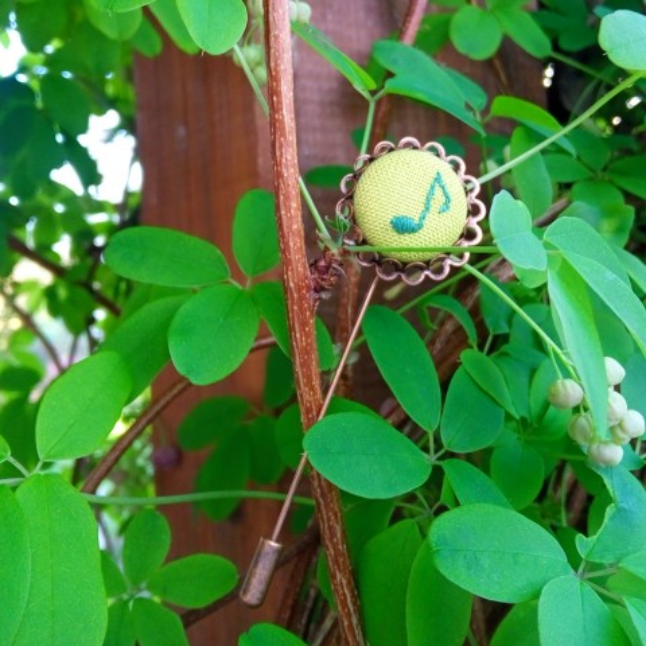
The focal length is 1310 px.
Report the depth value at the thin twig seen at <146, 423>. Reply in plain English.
Looks like 11.4in.

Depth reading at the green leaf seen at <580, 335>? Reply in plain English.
The camera is 8.2in from the green leaf seen at <580, 335>.

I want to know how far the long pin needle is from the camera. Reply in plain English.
Approximately 9.4in.

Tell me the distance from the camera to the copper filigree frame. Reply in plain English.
It's about 9.3in away.

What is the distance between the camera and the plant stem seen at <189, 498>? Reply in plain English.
Close to 10.5in.

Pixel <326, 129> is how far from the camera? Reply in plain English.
Pixel <326, 129> sits about 13.9in away.

